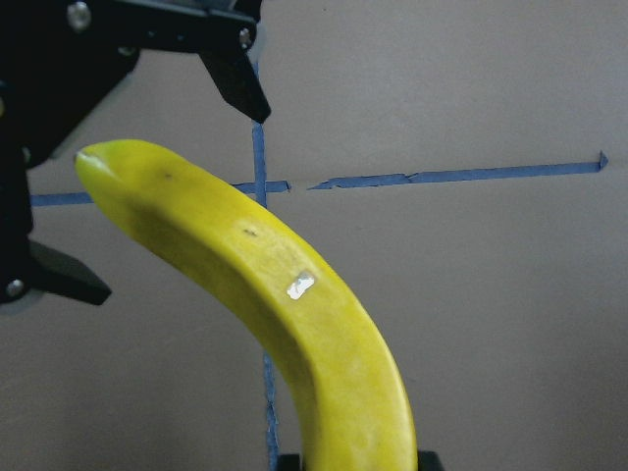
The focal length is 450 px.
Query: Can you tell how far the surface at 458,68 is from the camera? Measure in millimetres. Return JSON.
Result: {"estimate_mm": 431}
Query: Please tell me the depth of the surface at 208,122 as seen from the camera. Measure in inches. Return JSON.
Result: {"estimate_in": 15.8}
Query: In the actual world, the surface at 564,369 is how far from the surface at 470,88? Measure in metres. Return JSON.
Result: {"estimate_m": 0.256}
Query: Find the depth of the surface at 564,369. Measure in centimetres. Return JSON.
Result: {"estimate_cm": 34.9}
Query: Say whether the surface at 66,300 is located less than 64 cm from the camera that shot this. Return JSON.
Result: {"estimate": true}
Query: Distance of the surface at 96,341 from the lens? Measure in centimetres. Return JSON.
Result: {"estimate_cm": 34.1}
